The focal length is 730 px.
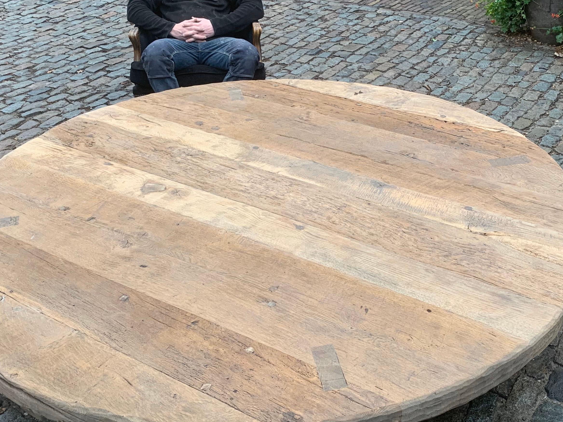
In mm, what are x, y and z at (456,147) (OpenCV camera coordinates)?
(690, -253, 2825)

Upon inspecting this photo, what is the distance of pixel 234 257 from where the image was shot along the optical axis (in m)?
2.23

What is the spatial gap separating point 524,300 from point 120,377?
3.61 feet

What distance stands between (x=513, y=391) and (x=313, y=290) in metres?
1.03

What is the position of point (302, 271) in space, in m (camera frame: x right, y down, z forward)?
(0.06, 0.18, 2.15)

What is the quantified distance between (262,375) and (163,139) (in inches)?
56.0

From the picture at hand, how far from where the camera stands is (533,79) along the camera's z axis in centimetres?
518

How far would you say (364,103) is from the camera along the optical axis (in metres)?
3.25

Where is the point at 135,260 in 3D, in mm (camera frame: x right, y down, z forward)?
(-441, 150, 2242)

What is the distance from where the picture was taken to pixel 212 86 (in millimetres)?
3482

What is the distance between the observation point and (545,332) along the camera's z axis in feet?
6.18

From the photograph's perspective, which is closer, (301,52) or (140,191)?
(140,191)

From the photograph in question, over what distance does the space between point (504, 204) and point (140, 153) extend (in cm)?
139

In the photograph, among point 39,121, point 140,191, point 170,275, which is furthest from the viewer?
point 39,121

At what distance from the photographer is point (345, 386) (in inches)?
69.2

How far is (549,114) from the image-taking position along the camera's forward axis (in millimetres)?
4669

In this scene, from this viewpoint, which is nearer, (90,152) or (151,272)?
(151,272)

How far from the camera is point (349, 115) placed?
316cm

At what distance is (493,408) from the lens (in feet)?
8.32

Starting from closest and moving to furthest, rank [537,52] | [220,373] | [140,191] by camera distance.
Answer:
1. [220,373]
2. [140,191]
3. [537,52]

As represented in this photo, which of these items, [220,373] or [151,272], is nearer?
[220,373]

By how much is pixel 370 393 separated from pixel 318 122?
5.21 feet

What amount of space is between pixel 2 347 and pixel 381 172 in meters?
1.41
